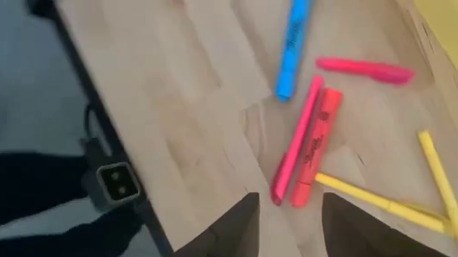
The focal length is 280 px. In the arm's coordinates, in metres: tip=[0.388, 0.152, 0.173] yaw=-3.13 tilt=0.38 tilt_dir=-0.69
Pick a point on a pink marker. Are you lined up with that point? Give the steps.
Pink marker: at (279, 185)
Where the gripper would land: (329, 155)
Offset right in the picture ≈ -0.047 m
Offset up in the picture ≈ -0.031 m
Picture right, in the arm's axes = (cos(yaw), sin(yaw)) = (cos(-3.13), sin(-3.13)) = (-1.000, -0.012)
Picture up, in the arm's axes = (-sin(yaw), cos(yaw)) = (0.012, -1.000)
Move = offset right * picture right + offset up * picture up = -0.047 * (-1.000, -0.012) + (-0.031) * (0.012, -1.000) = (0.047, 0.032) m
New position = tip + move = (0.388, 0.152) + (0.047, 0.032) = (0.435, 0.184) m
Distance to move = sqrt(0.047^2 + 0.032^2) = 0.057 m
Lined up (within 0.02 m)? 0.057 >= 0.02, so no
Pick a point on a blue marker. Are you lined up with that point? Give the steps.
Blue marker: at (289, 53)
Where the gripper would land: (329, 155)
Offset right in the picture ≈ -0.038 m
Offset up in the picture ≈ 0.097 m
Picture right, in the arm's axes = (cos(yaw), sin(yaw)) = (cos(-3.13), sin(-3.13)) = (-1.000, -0.012)
Picture up, in the arm's axes = (-sin(yaw), cos(yaw)) = (0.012, -1.000)
Move = offset right * picture right + offset up * picture up = -0.038 * (-1.000, -0.012) + 0.097 * (0.012, -1.000) = (0.039, -0.097) m
New position = tip + move = (0.388, 0.152) + (0.039, -0.097) = (0.427, 0.055) m
Distance to move = sqrt(0.039^2 + (-0.097)^2) = 0.105 m
Lined up (within 0.02 m)? 0.105 >= 0.02, so no
